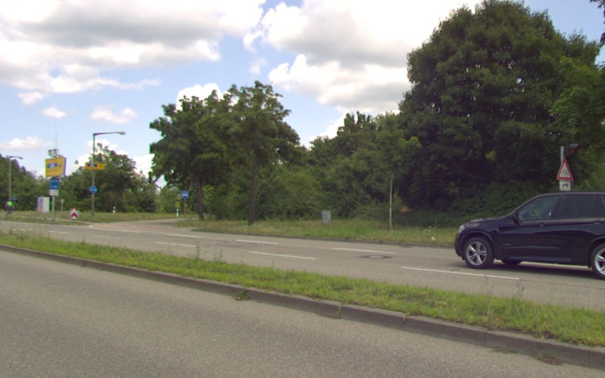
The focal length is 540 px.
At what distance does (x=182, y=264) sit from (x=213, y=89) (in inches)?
962

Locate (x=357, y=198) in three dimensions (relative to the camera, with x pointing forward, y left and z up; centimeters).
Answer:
(3662, -381, -62)

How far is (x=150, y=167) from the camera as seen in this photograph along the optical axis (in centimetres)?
7623

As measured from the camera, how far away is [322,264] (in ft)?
42.9

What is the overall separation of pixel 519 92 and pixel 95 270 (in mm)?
20644

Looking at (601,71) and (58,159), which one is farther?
(58,159)

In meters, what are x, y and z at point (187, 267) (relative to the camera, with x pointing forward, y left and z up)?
(10.07, 2.03, -1.37)

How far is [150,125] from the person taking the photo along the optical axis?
51.7 meters

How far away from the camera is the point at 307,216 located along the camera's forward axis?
39.3m

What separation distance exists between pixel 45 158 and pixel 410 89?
2968cm

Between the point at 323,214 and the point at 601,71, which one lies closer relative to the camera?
the point at 601,71

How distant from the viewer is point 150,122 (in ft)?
170

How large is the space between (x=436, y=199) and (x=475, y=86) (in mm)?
9440

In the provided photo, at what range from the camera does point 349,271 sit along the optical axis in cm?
1150

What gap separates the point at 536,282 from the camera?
9.47 metres

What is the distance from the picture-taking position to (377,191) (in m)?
36.8

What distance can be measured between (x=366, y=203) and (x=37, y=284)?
2782cm

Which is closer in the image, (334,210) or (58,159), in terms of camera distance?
(334,210)

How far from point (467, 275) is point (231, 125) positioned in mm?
21835

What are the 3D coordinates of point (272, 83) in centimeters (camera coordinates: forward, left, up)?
(3349, 170, 627)

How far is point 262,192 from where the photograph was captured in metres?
42.6

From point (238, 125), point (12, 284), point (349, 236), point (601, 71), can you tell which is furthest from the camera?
point (238, 125)

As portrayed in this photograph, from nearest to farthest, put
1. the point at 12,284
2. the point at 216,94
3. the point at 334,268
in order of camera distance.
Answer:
the point at 12,284, the point at 334,268, the point at 216,94
